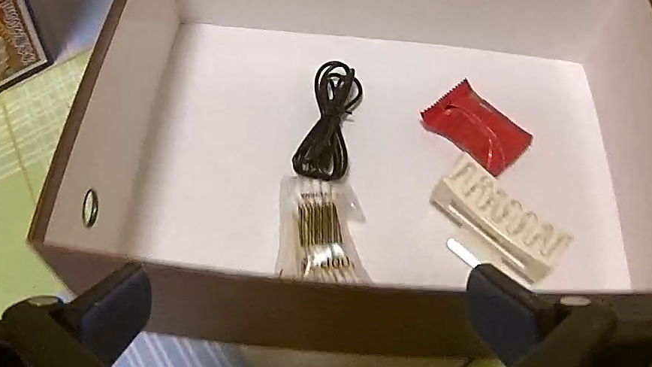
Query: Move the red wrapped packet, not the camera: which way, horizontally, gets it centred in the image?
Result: left
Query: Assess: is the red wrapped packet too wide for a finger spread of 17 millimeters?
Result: yes
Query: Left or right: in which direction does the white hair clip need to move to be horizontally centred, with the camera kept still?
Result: left
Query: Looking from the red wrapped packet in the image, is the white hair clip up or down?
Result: down
